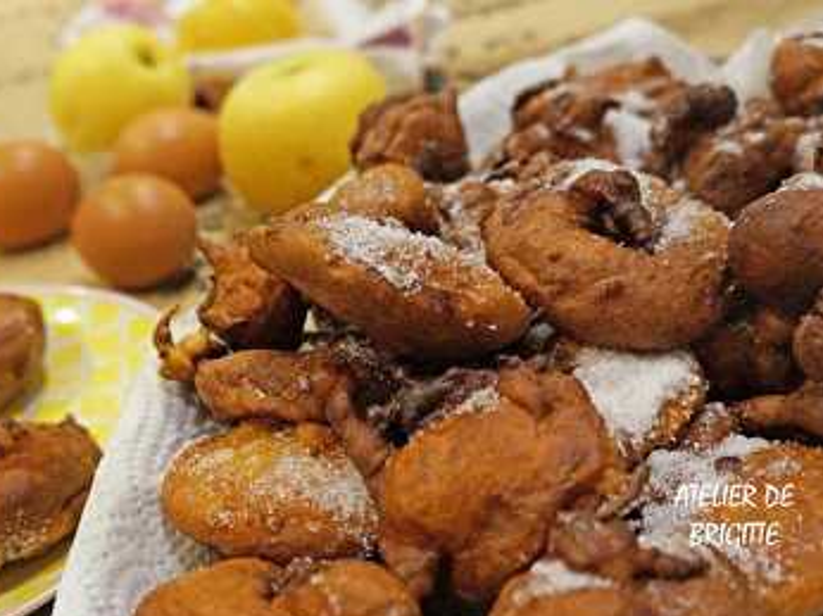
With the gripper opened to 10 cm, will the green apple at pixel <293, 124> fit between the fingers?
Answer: Yes.
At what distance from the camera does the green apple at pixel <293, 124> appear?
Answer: The green apple at pixel <293, 124> sits about 75.2 cm away.
